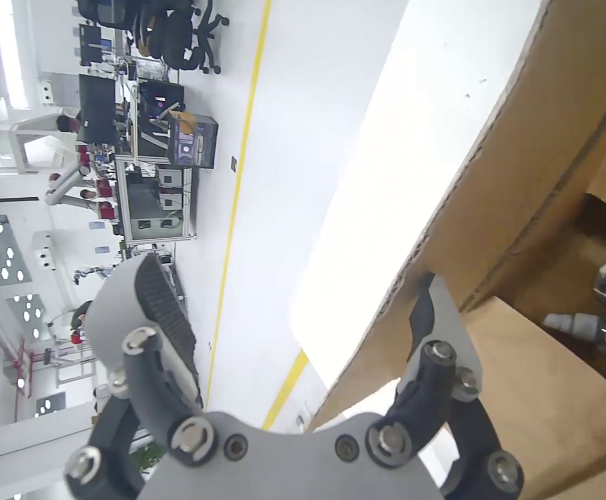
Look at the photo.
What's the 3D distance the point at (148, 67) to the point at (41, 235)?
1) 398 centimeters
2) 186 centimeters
1

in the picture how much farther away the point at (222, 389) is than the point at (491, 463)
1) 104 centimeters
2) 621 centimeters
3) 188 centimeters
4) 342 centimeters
4

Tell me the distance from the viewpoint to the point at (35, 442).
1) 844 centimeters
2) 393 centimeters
2

